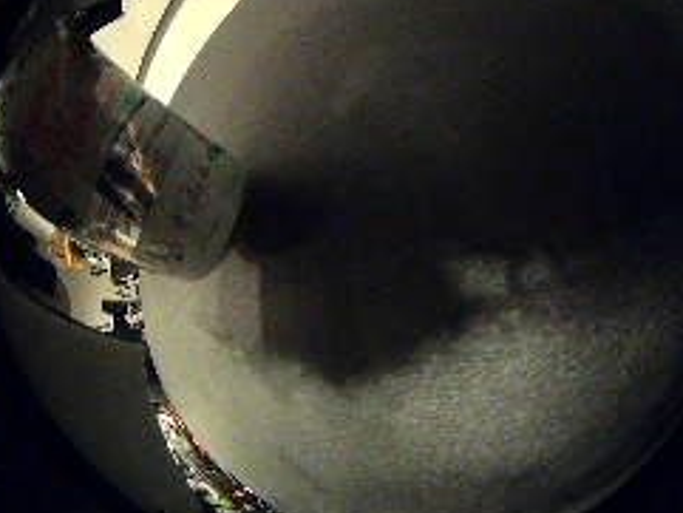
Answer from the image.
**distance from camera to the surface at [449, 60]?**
approximately 4.9 centimetres

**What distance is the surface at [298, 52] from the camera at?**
approximately 8.8 centimetres

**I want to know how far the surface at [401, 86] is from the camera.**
approximately 6.0 centimetres

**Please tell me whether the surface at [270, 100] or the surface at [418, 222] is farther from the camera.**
the surface at [270, 100]

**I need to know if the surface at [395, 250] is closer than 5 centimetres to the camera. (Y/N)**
N

